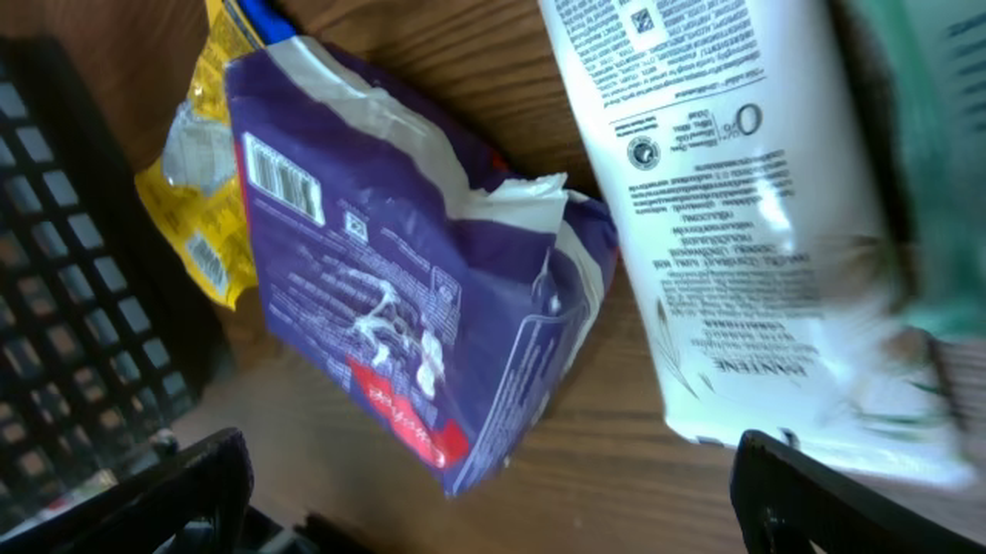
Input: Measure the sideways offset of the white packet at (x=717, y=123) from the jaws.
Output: right: 0.049 m
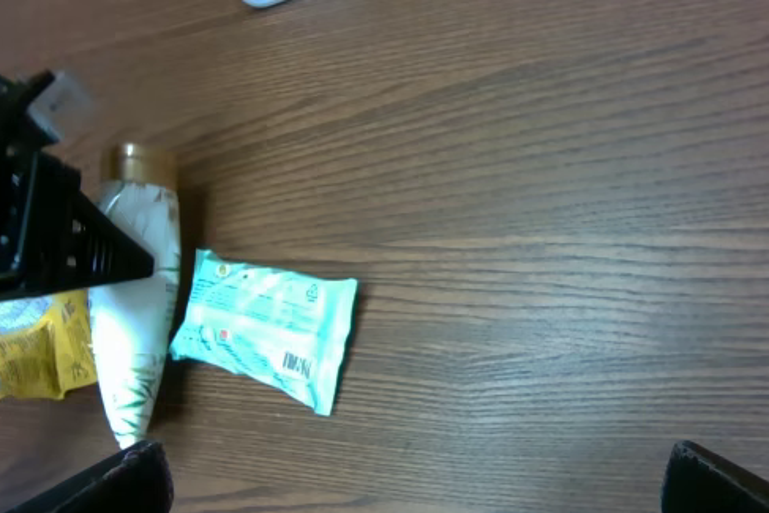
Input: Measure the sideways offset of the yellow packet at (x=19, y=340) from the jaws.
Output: left: 0.313 m
